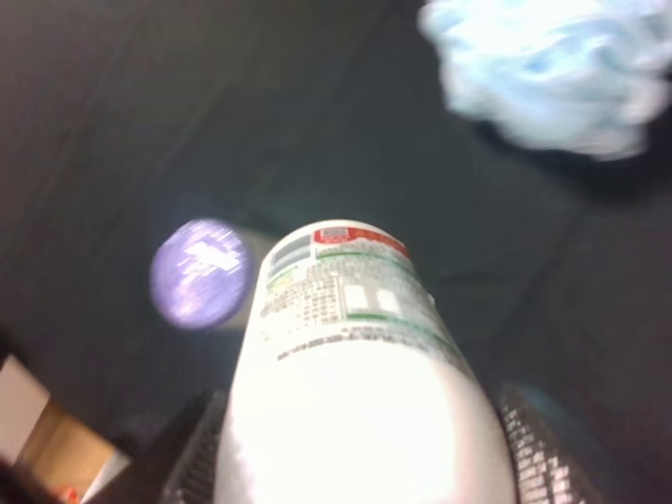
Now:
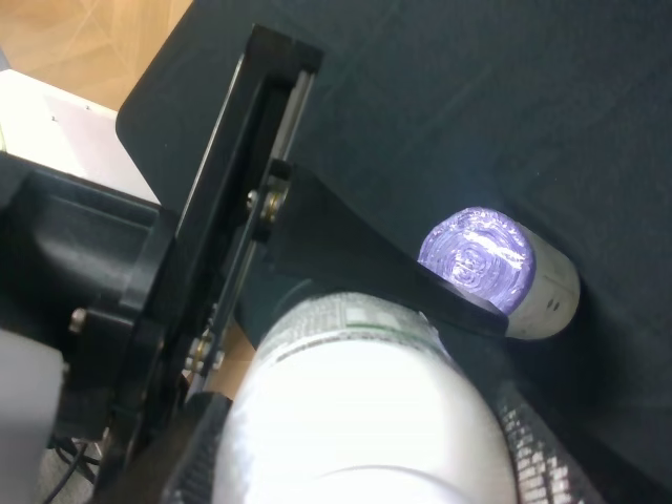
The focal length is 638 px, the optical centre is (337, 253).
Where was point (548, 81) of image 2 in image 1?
[268, 97]
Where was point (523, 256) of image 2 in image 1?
[241, 254]
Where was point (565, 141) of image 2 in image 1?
[290, 149]
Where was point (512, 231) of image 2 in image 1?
[229, 233]
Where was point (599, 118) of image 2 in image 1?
[313, 125]
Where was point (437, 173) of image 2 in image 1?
[188, 194]
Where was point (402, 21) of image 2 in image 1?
[133, 55]
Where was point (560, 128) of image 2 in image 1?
[284, 138]
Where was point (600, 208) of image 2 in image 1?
[326, 203]
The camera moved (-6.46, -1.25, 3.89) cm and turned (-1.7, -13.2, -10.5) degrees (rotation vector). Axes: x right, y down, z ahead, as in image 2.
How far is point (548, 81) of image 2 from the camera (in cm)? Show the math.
In image 1: (268, 97)
Lens distortion: small
With the camera's turn undone = (268, 97) rotated by (1.7, 13.2, 10.5) degrees = (447, 79)
Disparity in x = 447 - 548 = -101 px
Pixels from centre = 447 - 337 = 110 px
Depth = (focal length · move right - pixels from centre · move ahead) / disparity = (638 · (-6.46) - 110 · 3.89) / (-101) = (-4121.48 - 427.9) / (-101) = -4549.38 / (-101) = 45.0 cm
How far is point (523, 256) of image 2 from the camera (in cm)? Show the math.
In image 1: (241, 254)
Lens distortion: small
With the camera's turn undone = (241, 254) rotated by (1.7, 13.2, 10.5) degrees = (391, 231)
Disparity in x = 391 - 523 = -132 px
Pixels from centre = 391 - 337 = 54 px
Depth = (focal length · move right - pixels from centre · move ahead) / disparity = (638 · (-6.46) - 54 · 3.89) / (-132) = (-4121.48 - 210.06) / (-132) = -4331.54 / (-132) = 32.8 cm
